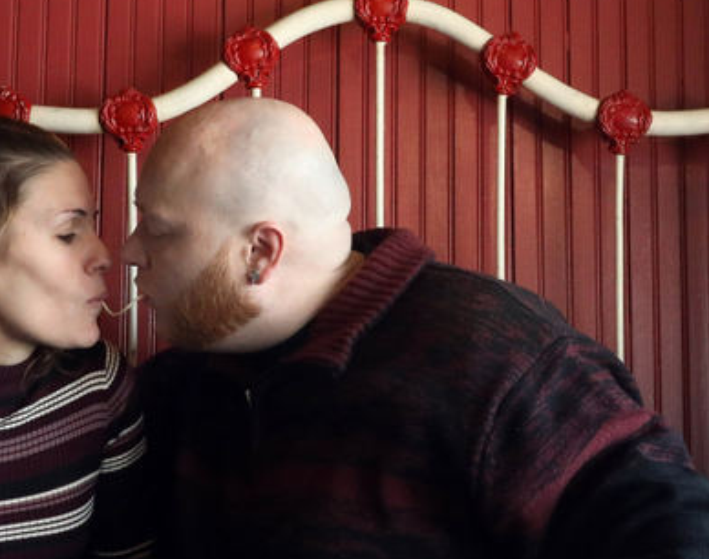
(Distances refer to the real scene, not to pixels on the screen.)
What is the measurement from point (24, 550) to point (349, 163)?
0.79 meters

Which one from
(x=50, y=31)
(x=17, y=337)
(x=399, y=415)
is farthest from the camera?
(x=50, y=31)

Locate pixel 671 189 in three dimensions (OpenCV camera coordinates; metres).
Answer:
(0.49, -0.14, 1.96)

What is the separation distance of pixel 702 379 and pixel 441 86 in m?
0.60

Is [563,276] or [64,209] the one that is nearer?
[64,209]

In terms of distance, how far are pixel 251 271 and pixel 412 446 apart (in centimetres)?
29

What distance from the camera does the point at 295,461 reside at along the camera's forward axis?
4.44ft

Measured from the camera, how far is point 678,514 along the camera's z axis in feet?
3.53

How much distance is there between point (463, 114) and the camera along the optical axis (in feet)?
6.39

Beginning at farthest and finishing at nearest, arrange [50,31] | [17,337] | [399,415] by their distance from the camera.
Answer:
[50,31] → [17,337] → [399,415]

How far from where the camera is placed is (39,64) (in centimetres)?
192

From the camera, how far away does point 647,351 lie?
6.31 feet

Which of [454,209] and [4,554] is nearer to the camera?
[4,554]

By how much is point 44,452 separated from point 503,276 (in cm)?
76

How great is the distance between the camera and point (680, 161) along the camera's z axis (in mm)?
1964

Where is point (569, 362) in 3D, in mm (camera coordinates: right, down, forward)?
(227, 89, 1328)

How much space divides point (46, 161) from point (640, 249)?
36.0 inches

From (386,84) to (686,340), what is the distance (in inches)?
23.9

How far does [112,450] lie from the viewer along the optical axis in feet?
5.08

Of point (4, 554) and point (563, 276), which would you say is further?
point (563, 276)

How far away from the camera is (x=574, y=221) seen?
76.5 inches

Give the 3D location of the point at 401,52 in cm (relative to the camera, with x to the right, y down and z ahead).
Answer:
(7, -35, 195)

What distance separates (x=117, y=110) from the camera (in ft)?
5.91
